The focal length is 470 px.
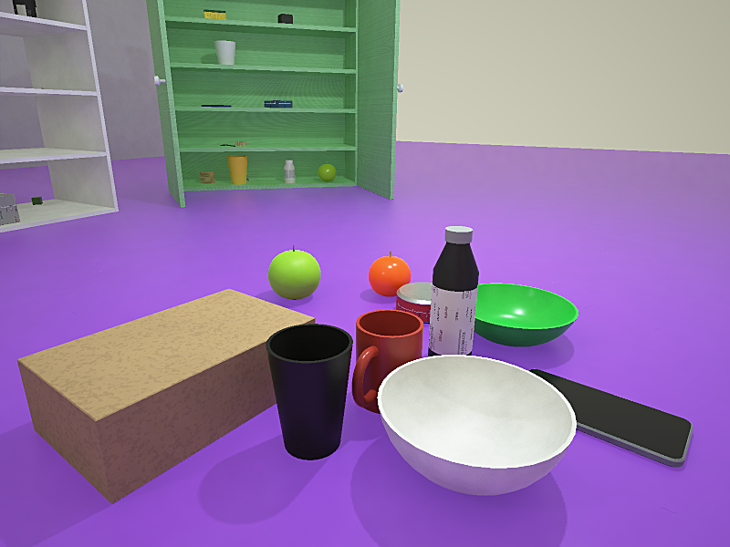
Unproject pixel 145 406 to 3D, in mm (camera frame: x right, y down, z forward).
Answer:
(-166, 100, 359)

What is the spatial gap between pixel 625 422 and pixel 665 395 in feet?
0.316

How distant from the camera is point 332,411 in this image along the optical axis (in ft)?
1.276

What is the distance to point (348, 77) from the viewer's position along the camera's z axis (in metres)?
1.902

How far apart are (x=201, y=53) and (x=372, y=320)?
166.9 cm

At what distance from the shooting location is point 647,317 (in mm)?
697

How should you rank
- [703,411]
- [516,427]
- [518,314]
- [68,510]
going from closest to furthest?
[68,510]
[516,427]
[703,411]
[518,314]

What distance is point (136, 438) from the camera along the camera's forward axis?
35.9 cm

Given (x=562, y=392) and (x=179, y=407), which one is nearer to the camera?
(x=179, y=407)

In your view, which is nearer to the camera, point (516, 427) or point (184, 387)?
point (184, 387)

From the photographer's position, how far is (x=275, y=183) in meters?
1.871

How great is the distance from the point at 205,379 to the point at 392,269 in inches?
15.21

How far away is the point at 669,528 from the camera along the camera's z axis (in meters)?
0.340

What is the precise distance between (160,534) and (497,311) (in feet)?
1.645

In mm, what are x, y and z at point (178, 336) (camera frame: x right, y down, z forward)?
(-179, 61, 454)

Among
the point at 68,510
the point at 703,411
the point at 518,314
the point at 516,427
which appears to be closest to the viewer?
the point at 68,510

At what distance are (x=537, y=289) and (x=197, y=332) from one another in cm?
46.1

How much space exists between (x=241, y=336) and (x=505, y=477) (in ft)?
0.867

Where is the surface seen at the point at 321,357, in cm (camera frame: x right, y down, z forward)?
(-3.9, 7.7, 43.1)

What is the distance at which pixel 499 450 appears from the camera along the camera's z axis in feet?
1.345

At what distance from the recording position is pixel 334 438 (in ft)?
1.327

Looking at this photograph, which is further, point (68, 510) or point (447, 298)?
point (447, 298)

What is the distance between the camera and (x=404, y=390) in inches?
17.16
